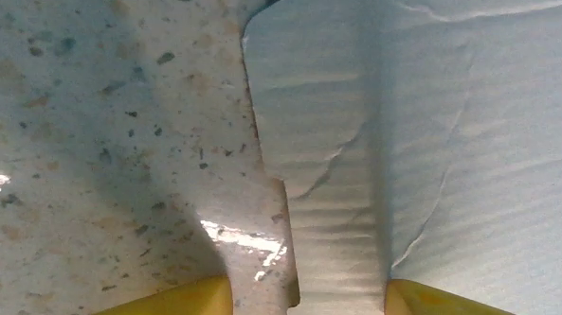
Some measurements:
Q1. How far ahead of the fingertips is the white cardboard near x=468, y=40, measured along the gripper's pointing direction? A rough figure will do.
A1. It's 0.02 m.

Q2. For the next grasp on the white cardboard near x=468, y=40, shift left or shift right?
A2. Right, I think.

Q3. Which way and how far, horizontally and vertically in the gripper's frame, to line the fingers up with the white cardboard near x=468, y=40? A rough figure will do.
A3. You'd move 0.04 m right and 0.06 m up.

